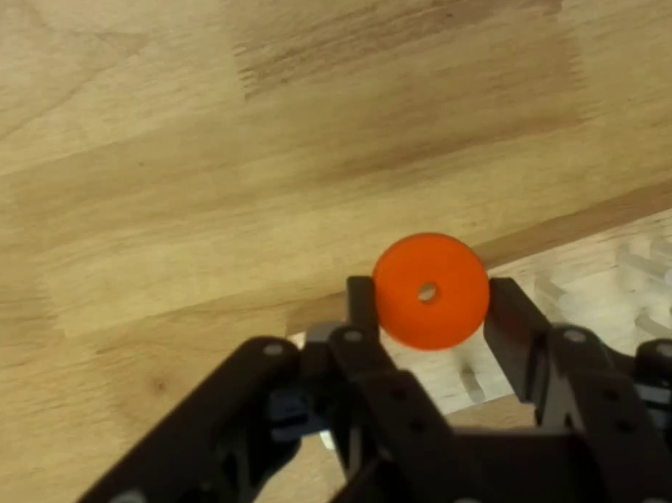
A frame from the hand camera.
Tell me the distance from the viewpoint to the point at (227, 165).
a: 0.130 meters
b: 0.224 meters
b: 0.224 meters
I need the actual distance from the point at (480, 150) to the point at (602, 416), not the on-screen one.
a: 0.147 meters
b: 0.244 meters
a: 0.147 meters
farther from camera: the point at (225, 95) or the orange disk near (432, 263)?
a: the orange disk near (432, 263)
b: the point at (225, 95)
b: the point at (225, 95)
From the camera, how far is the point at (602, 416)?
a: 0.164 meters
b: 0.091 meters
b: 0.091 meters
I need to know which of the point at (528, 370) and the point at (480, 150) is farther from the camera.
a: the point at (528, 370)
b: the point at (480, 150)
b: the point at (480, 150)
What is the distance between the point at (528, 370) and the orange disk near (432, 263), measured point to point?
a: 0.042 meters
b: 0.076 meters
a: 0.042 meters
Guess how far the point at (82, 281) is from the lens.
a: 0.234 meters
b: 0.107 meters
a: 0.234 meters
